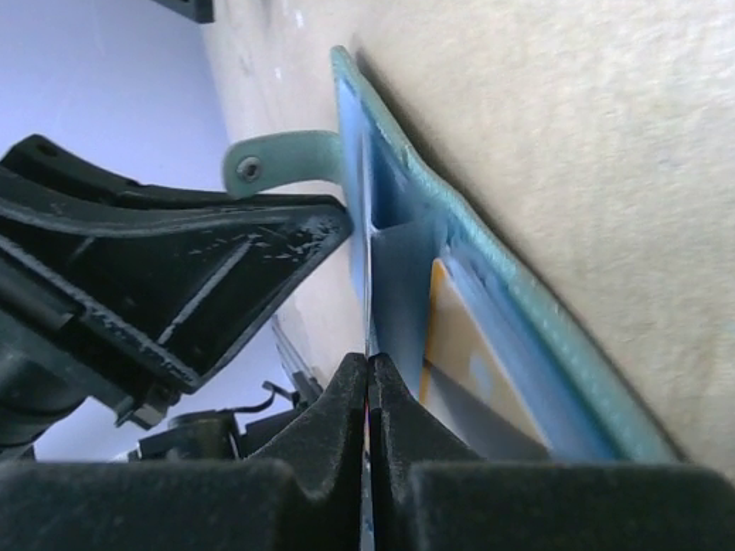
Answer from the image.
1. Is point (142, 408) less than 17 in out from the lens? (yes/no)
yes
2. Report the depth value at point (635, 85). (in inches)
Point (635, 85) sits about 2.8 in away.
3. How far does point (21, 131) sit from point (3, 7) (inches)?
Somewhere around 5.1 in.
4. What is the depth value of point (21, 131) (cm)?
Approximately 64.1 cm.
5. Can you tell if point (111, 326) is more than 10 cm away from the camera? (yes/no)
yes
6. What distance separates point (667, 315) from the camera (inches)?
Approximately 3.0 in.
